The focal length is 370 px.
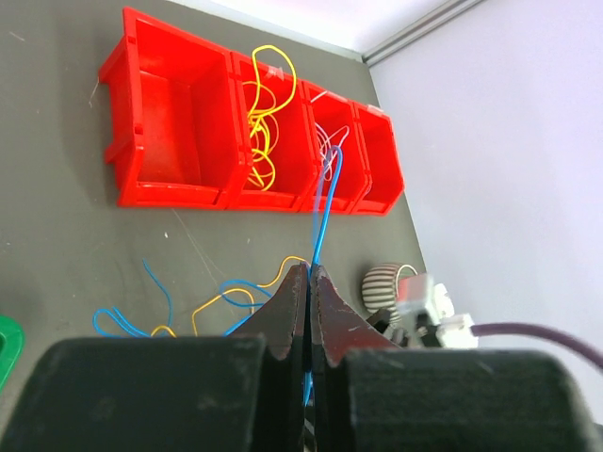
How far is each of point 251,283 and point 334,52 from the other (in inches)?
21.47

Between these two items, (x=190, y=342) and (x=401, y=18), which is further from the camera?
(x=401, y=18)

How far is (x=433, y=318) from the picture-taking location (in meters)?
0.249

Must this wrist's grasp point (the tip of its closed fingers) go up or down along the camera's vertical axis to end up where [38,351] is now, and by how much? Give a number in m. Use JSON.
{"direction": "down", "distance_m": 0.084}

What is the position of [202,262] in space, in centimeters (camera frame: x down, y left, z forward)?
(4.2, 12.1, 42.9)

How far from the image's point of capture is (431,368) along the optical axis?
0.105 feet

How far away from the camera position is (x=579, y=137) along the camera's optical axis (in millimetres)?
658

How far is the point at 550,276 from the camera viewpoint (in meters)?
0.719

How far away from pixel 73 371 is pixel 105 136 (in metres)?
0.408

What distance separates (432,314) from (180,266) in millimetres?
277

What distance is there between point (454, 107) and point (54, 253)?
0.767 meters

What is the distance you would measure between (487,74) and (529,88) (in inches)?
3.38

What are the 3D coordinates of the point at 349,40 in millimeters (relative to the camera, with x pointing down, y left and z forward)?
(-402, -92, 788)

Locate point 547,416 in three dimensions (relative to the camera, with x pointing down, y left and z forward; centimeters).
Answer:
(1.5, -1.9, 2.9)

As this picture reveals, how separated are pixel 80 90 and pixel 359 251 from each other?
0.473 meters

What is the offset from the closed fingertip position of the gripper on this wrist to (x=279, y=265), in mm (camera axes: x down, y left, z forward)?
(35, 39, 366)

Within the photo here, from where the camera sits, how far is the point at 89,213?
352mm

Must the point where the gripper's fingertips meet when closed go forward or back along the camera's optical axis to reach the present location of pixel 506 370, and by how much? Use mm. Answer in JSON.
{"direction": "back", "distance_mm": 117}

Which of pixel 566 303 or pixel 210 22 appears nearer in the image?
pixel 210 22

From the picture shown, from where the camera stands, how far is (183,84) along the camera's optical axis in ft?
1.498

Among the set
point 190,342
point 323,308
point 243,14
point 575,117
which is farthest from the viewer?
point 575,117

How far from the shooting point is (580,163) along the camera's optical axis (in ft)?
2.174

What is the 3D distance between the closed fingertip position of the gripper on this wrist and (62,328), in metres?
0.279

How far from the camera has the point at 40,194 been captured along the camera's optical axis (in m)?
0.326

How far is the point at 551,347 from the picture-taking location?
0.734 m

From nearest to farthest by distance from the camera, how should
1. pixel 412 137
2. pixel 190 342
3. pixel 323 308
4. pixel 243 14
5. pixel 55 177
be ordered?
pixel 190 342 < pixel 323 308 < pixel 55 177 < pixel 243 14 < pixel 412 137
